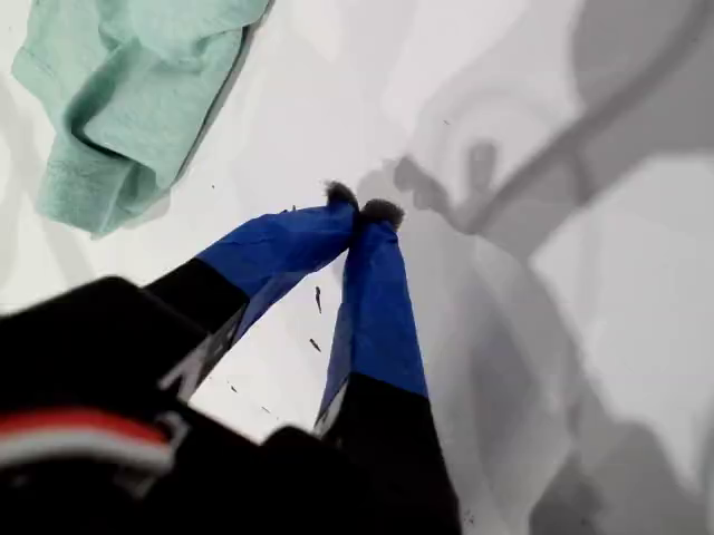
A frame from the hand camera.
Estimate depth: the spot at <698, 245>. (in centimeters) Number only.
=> 14.3
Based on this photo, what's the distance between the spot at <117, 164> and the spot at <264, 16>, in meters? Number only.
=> 0.104
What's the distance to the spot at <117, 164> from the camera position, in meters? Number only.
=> 0.271
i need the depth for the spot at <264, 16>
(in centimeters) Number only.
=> 22.9
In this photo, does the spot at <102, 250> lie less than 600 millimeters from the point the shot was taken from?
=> yes
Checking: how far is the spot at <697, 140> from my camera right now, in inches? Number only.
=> 5.5
